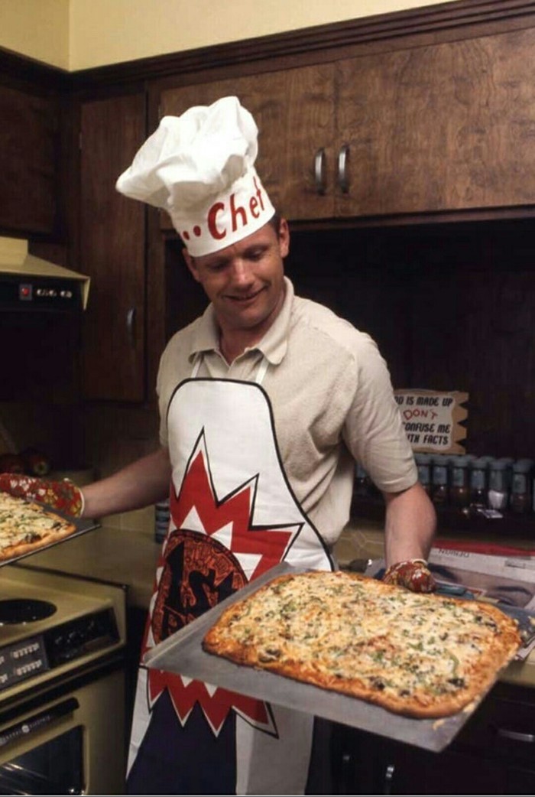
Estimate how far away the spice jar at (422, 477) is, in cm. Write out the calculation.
Edges: (422, 453), (429, 496)
Physical size ~ 11.2 cm
Size in the image = sqrt((429 - 422)**2 + (496 - 453)**2) = 44 px
Focal length ~ 830 px
Depth = focal length * physical size / size in the image = 830 * 11.2 / 44 = 211.3 cm
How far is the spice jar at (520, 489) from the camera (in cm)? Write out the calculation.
Edges: (522, 459), (520, 513)
Physical size ~ 13.4 cm
Size in the image = sqrt((522 - 520)**2 + (513 - 459)**2) = 54 px
Depth = focal length * physical size / size in the image = 830 * 13.4 / 54 = 206.0 cm
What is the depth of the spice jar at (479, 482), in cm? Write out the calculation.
Edges: (478, 457), (478, 507)
Physical size ~ 12.6 cm
Size in the image = 507 - 457 = 50 px
Depth = focal length * physical size / size in the image = 830 * 12.6 / 50 = 209.2 cm
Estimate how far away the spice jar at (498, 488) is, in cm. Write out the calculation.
Edges: (499, 458), (497, 511)
Physical size ~ 13.0 cm
Size in the image = sqrt((499 - 497)**2 + (511 - 458)**2) = 53 px
Depth = focal length * physical size / size in the image = 830 * 13.0 / 53 = 203.6 cm
